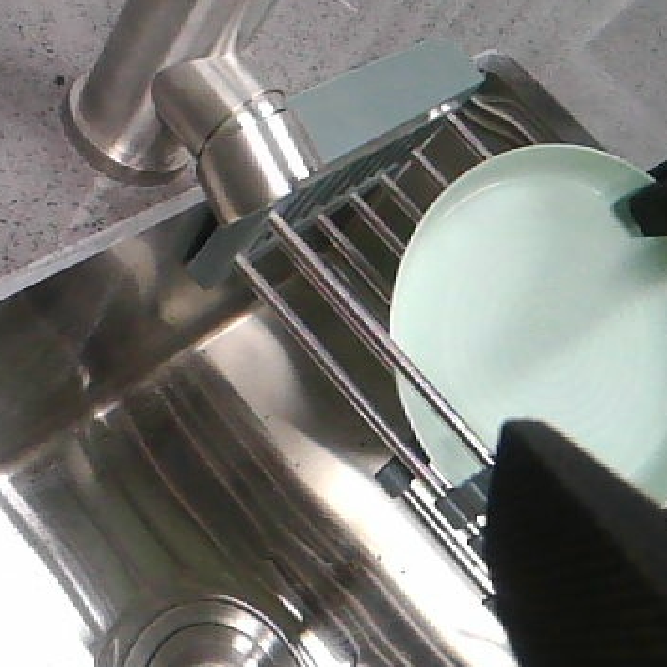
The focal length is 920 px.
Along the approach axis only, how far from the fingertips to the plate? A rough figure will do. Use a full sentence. The along-axis distance from the fingertips to the plate works out to 35 cm.
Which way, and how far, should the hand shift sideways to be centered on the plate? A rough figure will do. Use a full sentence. I need to move sideways to line up with the plate, and the move is 16 cm right.
